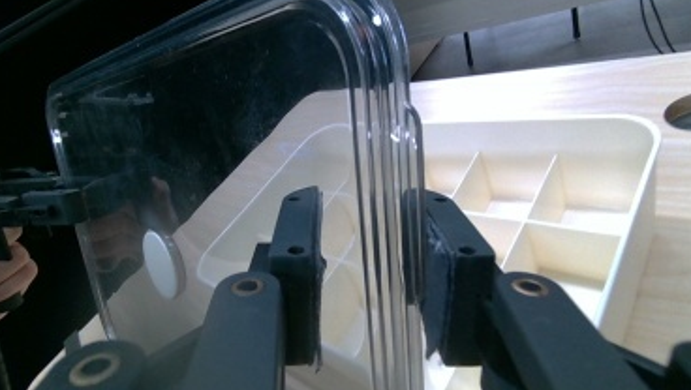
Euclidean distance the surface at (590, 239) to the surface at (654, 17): 163.5 centimeters
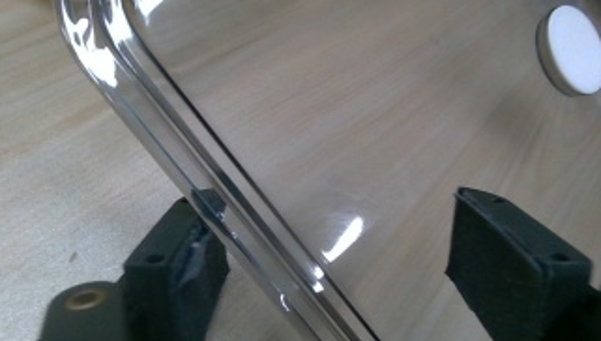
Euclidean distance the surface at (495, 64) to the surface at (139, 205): 18.4 centimeters
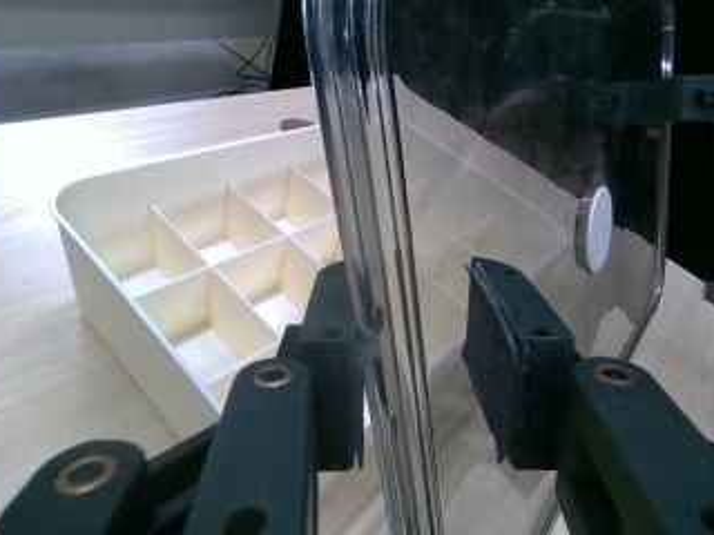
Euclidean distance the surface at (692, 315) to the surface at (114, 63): 197.4 centimeters
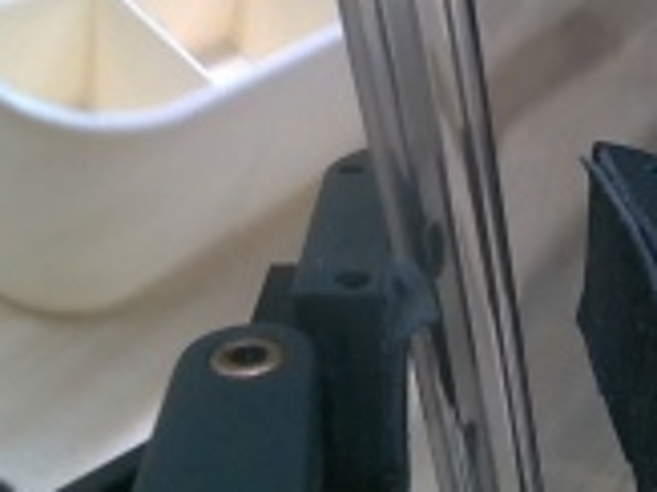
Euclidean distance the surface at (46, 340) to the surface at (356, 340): 15.4 centimeters
